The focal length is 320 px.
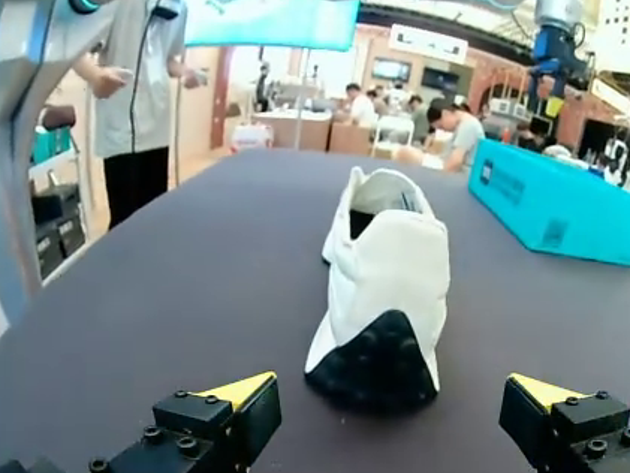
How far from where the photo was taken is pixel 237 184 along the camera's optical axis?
0.605 m

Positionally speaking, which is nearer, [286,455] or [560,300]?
[286,455]

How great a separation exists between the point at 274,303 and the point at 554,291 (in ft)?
1.109

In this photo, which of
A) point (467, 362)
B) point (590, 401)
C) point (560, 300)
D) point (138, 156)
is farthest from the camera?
point (138, 156)

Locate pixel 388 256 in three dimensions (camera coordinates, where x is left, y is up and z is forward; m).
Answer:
(-0.037, -0.010, 0.155)

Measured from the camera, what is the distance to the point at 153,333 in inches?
9.12

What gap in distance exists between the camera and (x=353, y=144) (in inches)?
118.90

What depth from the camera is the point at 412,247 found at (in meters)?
0.152

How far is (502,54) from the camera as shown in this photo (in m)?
4.941

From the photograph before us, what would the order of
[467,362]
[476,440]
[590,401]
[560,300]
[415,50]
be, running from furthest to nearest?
[415,50] > [560,300] > [467,362] > [476,440] > [590,401]

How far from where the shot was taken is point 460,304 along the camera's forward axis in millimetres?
284

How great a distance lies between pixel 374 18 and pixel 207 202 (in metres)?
6.603

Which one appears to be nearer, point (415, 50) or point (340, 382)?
point (340, 382)

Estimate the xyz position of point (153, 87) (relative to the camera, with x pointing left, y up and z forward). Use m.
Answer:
(0.669, 0.580, 1.029)

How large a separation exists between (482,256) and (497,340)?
182mm

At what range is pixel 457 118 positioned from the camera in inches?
72.97

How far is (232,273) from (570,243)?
0.515 m

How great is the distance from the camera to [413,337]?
0.502 feet

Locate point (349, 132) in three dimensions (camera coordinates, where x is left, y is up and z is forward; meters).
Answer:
(-0.301, 1.022, 2.975)

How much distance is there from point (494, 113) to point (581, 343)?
5.421 metres

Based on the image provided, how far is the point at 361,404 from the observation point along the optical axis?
0.594 feet

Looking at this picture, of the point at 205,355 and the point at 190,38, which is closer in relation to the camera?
the point at 205,355

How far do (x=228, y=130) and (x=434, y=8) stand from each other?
15.142ft
